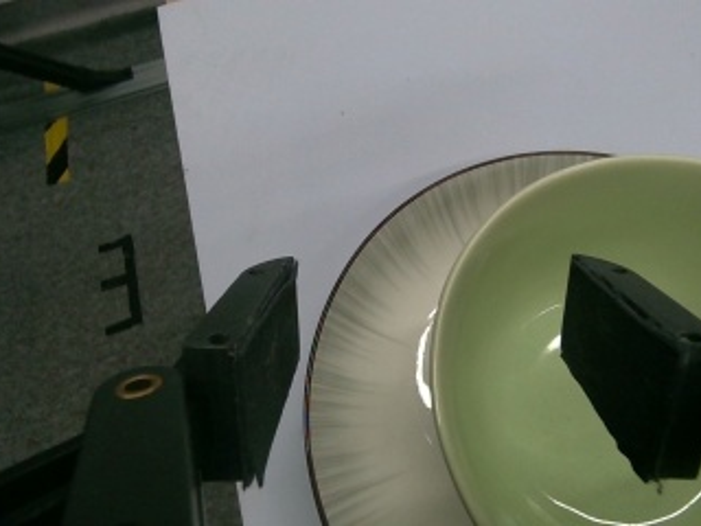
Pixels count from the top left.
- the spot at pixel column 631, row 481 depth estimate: 15.4 centimeters
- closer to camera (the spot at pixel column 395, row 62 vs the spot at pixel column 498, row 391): The spot at pixel column 498, row 391
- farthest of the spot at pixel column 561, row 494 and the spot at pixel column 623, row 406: The spot at pixel column 561, row 494
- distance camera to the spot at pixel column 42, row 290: 100.4 centimeters
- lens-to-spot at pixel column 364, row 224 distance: 21.2 centimeters
